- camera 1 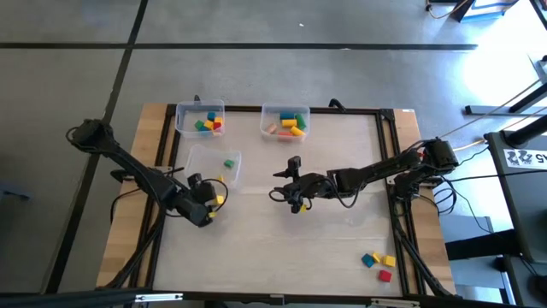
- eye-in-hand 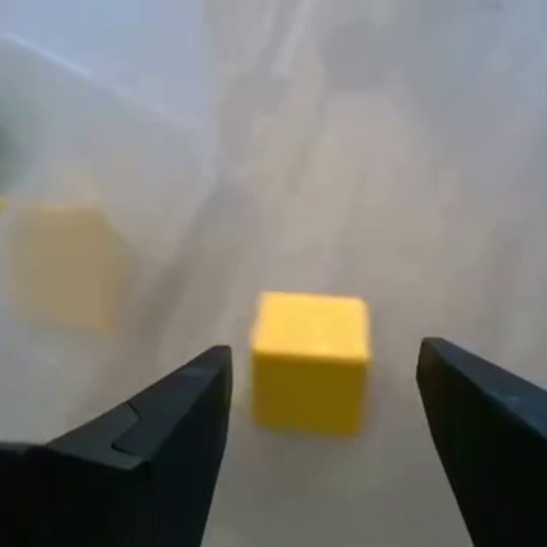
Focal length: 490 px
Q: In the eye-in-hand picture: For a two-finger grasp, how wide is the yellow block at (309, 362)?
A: Approx. 29 millimetres.
